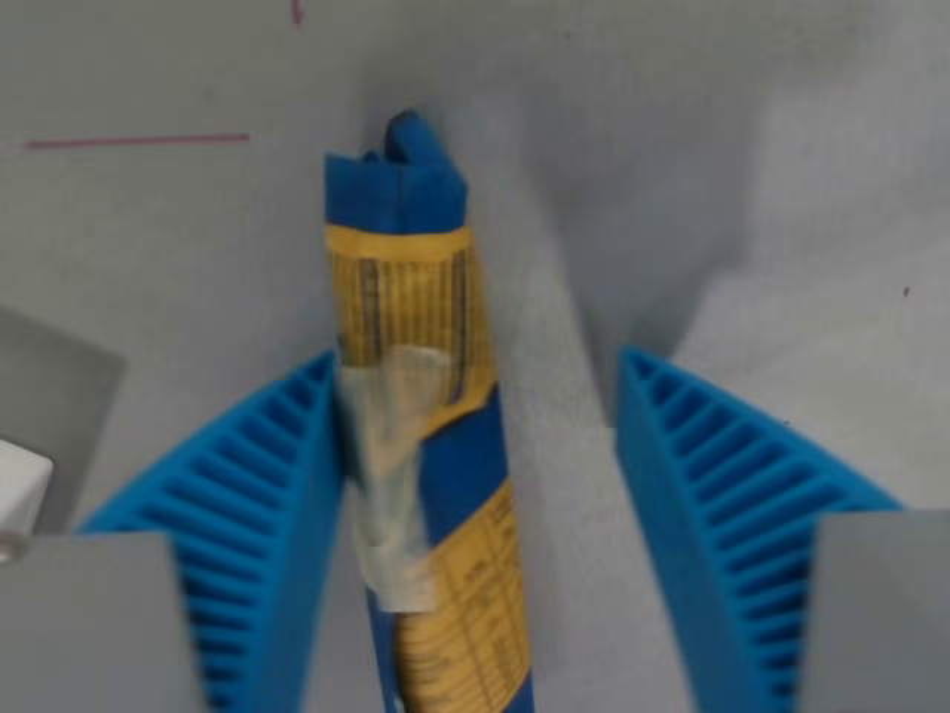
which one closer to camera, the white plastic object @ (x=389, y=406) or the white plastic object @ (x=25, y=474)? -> The white plastic object @ (x=389, y=406)
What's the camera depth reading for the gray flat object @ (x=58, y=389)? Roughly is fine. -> 21 centimetres
